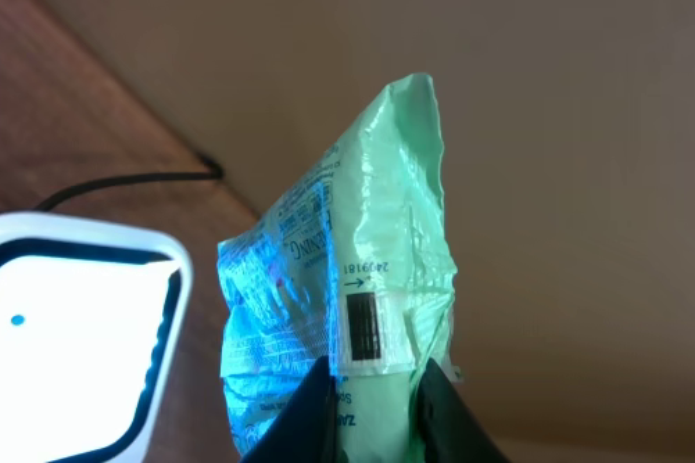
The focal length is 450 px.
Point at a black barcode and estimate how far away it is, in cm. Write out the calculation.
Pixel: (365, 327)
Opposite edges: (360, 293), (367, 359)
Span in pixels = sqrt((367 - 360)^2 + (359 - 293)^2) = 66 px
True span ≈ 1.1 cm
Distance = focal length * true span / span in pixels = 450 * 1.1 / 66 = 7.5 cm
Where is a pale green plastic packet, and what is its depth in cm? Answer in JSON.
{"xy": [375, 228], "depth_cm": 8.2}
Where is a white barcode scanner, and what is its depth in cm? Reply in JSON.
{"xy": [56, 337], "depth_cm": 15.1}
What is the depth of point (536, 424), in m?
0.589
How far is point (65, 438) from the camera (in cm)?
16.0
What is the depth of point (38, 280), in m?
0.144
